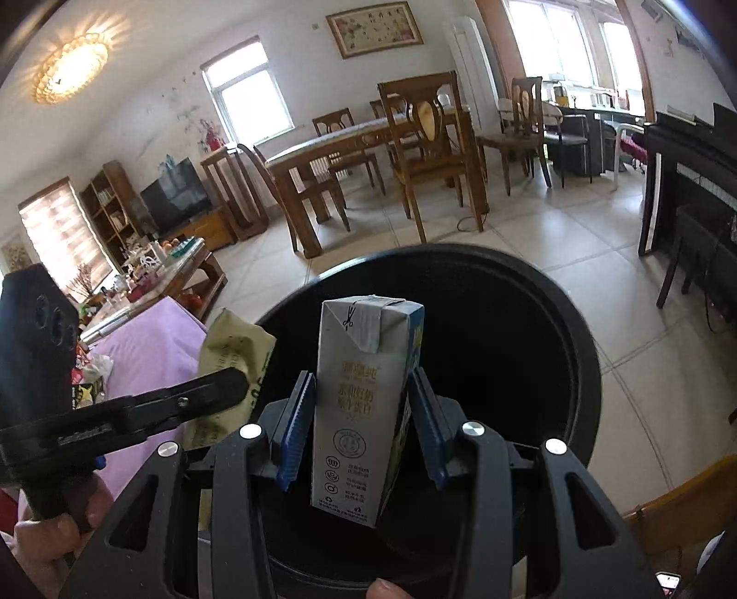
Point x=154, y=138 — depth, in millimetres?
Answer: 2420 millimetres.
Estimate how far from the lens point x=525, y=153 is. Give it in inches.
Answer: 80.0 inches.
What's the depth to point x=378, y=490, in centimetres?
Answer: 11.1 centimetres.
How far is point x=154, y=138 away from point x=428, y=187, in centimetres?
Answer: 347.5 centimetres.
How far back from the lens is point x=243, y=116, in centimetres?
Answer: 255.6 centimetres.
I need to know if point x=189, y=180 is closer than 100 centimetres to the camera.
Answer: No.
